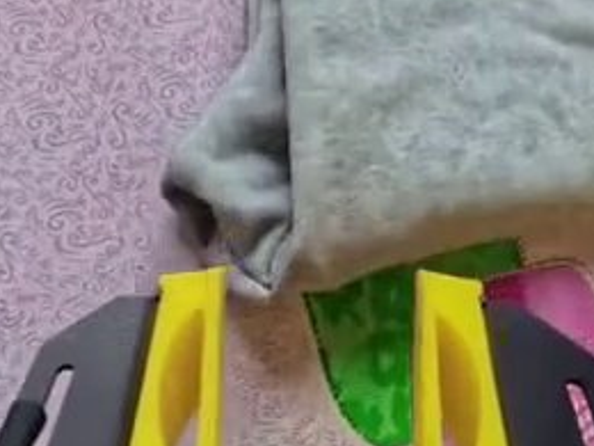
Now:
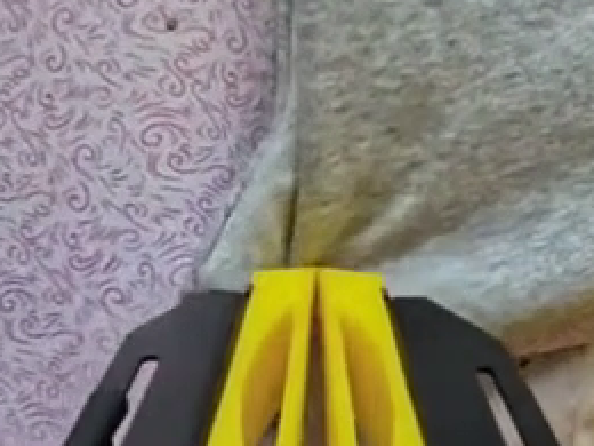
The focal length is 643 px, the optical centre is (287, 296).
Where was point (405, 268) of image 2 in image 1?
out of view
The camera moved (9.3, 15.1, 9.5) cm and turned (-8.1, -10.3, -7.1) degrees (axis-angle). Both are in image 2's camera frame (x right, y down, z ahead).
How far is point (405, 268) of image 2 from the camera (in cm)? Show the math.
Same point in image 1: out of view, so can't triangulate
Depth ≈ 23.2 cm
